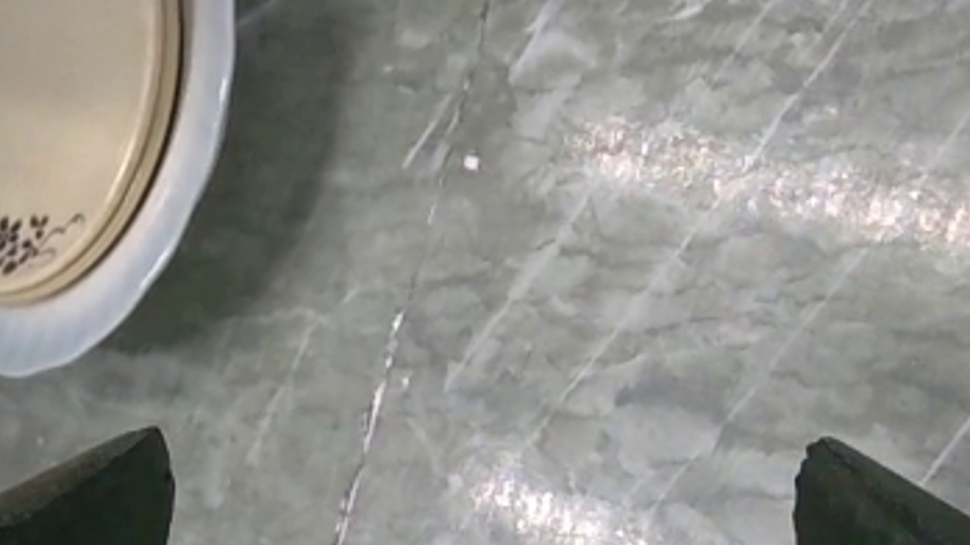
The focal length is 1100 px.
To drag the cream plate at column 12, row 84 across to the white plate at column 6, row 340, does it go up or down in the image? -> down
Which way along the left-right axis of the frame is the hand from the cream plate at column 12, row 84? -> right
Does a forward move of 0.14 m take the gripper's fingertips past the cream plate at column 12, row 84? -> no
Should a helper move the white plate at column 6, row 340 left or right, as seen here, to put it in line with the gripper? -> right
